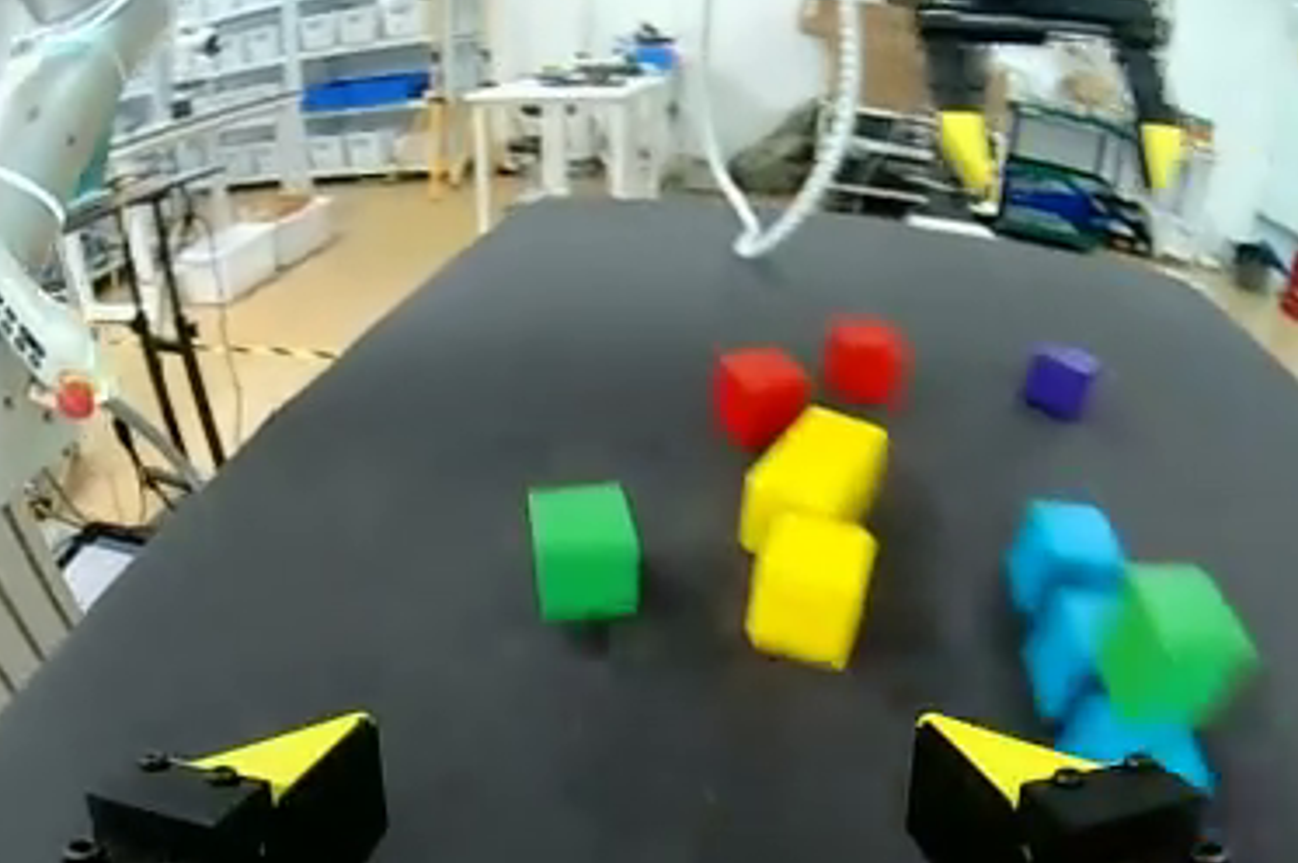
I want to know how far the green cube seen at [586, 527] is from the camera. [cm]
The range from the camera to the green cube seen at [586, 527] is 22.0 cm.

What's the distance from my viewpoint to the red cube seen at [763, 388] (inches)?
The range from the camera to the red cube seen at [763, 388] is 12.0 in.

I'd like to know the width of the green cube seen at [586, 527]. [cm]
The green cube seen at [586, 527] is roughly 3.1 cm across.

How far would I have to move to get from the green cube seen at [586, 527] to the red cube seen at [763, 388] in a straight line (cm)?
The estimated distance from the red cube seen at [763, 388] to the green cube seen at [586, 527] is 11.8 cm.

